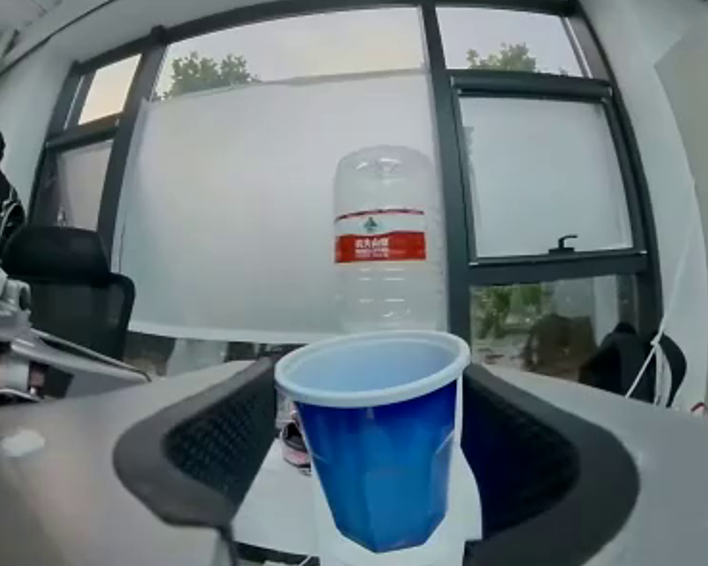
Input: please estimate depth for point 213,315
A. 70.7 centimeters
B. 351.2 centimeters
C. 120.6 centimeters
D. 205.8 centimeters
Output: C
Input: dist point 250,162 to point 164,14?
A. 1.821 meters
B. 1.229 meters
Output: B
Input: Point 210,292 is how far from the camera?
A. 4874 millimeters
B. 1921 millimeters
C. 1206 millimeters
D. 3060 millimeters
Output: C
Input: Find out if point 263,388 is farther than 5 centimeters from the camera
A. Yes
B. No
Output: A
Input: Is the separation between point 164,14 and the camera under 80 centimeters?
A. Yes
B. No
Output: B
